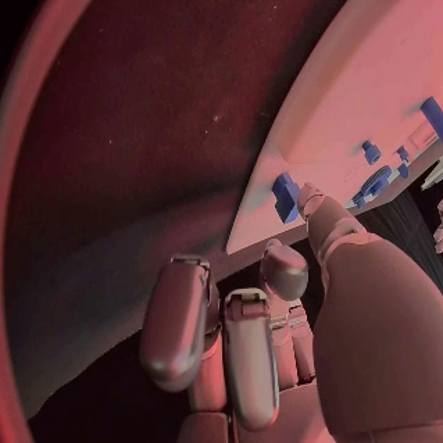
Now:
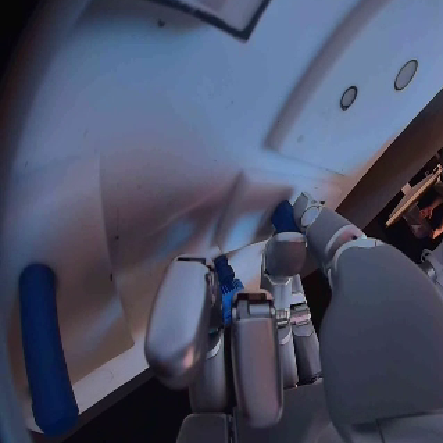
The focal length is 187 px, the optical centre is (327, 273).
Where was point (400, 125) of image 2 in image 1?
out of view
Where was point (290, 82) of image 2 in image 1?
out of view
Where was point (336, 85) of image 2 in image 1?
out of view
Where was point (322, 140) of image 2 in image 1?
out of view
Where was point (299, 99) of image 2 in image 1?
out of view
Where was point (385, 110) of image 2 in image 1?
out of view
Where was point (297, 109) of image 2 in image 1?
out of view
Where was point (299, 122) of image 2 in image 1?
out of view
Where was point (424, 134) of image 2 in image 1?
out of view
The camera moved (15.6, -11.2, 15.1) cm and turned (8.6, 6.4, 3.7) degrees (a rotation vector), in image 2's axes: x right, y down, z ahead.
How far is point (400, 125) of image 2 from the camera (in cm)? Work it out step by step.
In image 1: out of view, so can't triangulate
Depth ≈ 15.9 cm
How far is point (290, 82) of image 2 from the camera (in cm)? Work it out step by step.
In image 1: out of view, so can't triangulate
Depth ≈ 6.2 cm
